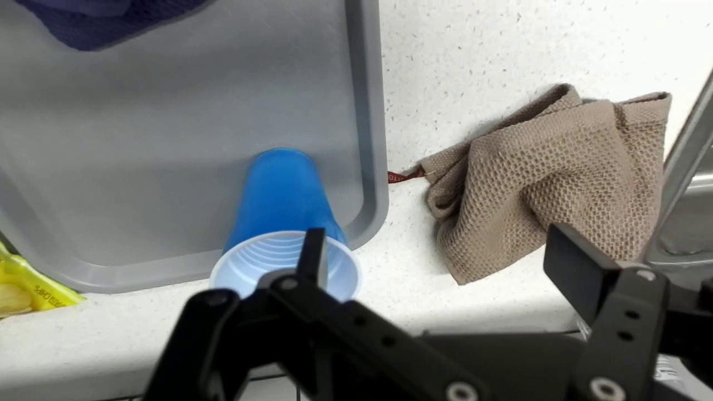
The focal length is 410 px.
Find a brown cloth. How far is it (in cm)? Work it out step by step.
Location: (556, 177)
Edge pixels: (425, 196), (663, 164)
Apparent size = √((663 - 425)² + (196 - 164)²) = 240 px
Actual size ≈ 21.7 cm
Depth = focal length × actual size / apparent size = 410 × 21.7 / 240 = 37.1 cm
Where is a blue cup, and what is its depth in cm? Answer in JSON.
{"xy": [281, 195], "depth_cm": 26.2}
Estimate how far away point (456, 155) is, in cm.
35.6
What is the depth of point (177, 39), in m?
0.267
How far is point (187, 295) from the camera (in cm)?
41.3
